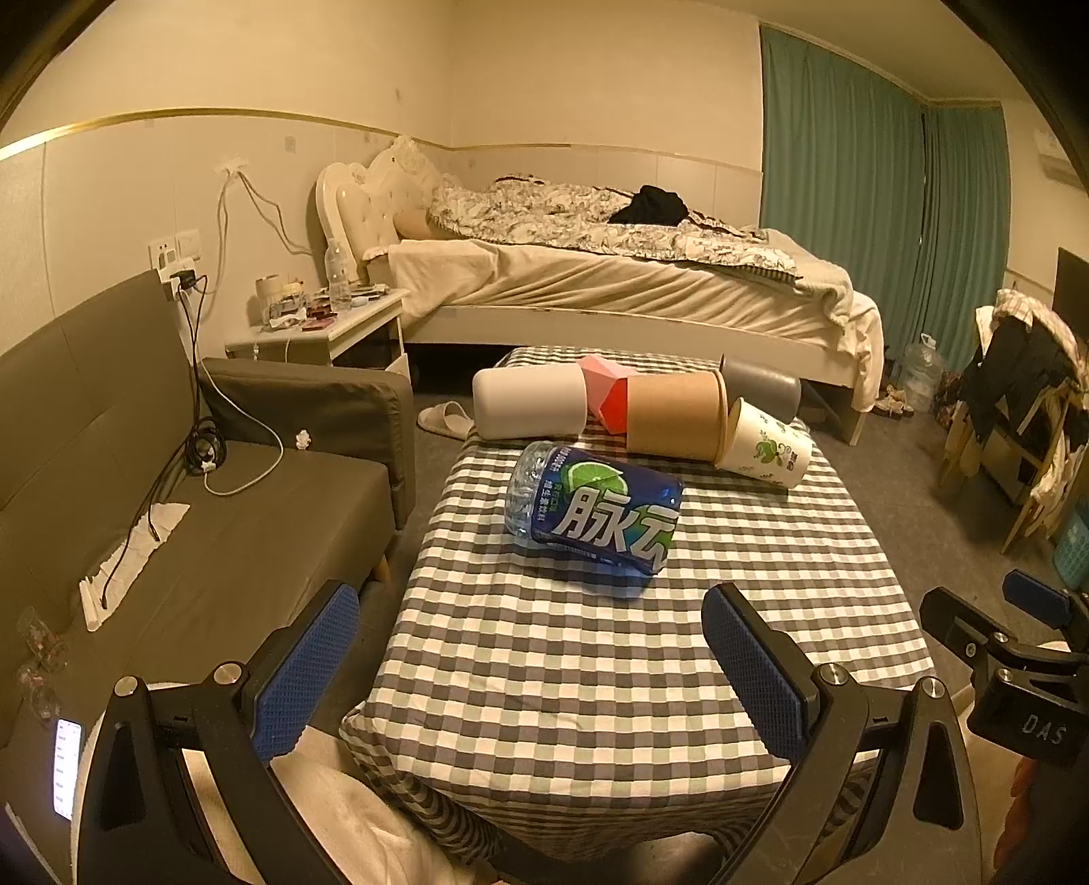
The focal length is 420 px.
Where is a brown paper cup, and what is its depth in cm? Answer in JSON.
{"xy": [674, 413], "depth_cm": 34.3}
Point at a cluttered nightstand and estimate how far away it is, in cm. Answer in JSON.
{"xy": [349, 345], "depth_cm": 101.4}
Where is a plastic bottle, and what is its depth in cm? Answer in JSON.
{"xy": [334, 256], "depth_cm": 94.3}
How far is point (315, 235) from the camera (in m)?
1.213
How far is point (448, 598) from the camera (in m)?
0.261
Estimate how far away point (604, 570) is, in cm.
28.2
